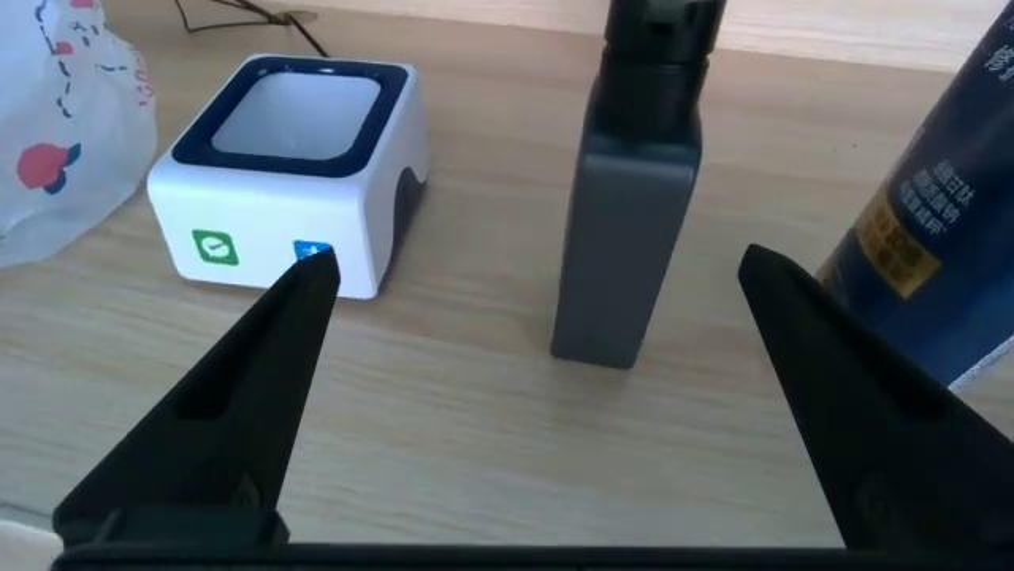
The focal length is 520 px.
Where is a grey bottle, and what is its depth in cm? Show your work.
Position in the image: (634, 205)
Edges: (577, 168), (692, 188)
Apparent size = sqrt((692 - 577)**2 + (188 - 168)**2) = 117 px
True size ~ 3.3 cm
Distance from the camera = focal length * true size / apparent size = 520 * 3.3 / 117 = 14.7 cm
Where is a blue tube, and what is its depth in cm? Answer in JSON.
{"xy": [935, 237], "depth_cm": 14.9}
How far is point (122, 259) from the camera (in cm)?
25.1
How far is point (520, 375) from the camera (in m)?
0.21
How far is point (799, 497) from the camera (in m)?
0.18
